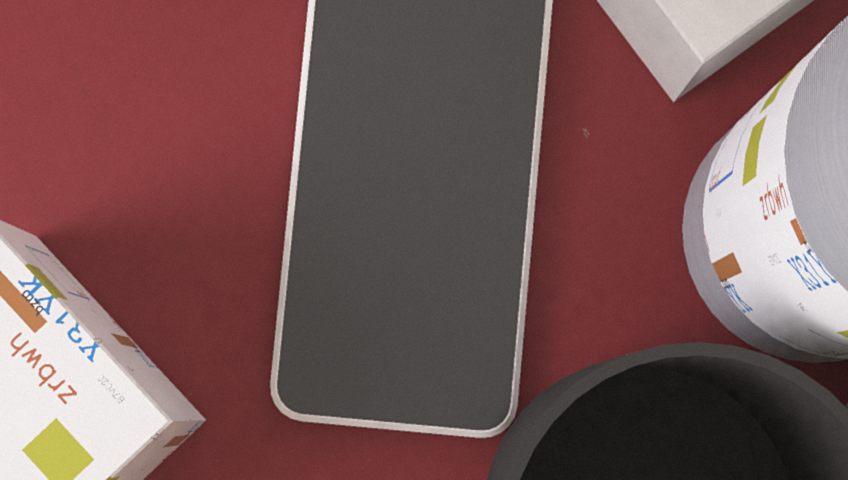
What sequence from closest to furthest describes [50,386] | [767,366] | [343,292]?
[767,366] → [50,386] → [343,292]

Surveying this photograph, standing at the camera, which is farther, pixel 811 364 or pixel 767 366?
pixel 811 364

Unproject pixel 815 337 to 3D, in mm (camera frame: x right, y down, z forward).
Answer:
(96, 24, 431)

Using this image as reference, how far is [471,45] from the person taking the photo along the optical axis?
509mm

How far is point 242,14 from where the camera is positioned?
0.519 m

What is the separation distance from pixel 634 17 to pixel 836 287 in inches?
5.84

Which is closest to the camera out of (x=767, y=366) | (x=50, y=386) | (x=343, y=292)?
(x=767, y=366)

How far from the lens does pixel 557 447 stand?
50.2cm

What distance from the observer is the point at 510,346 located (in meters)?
0.500

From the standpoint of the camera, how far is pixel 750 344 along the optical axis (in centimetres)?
50.7

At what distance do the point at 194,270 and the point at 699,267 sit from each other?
0.145 meters

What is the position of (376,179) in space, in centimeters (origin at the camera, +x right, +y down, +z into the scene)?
(-1.4, -1.7, 50.5)

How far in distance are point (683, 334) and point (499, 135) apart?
7.8 centimetres

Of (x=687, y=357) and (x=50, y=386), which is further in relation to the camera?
(x=50, y=386)

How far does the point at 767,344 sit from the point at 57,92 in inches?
8.54

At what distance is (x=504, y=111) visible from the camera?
0.507 metres

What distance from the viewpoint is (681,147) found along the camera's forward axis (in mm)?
514

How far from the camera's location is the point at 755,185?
15.55 inches

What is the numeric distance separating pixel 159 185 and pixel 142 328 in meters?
0.042

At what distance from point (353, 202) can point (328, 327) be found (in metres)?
0.036

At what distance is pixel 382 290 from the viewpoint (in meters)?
0.502

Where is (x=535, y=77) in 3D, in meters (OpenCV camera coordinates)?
(0.032, -0.047, 0.508)

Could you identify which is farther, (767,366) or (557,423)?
(557,423)
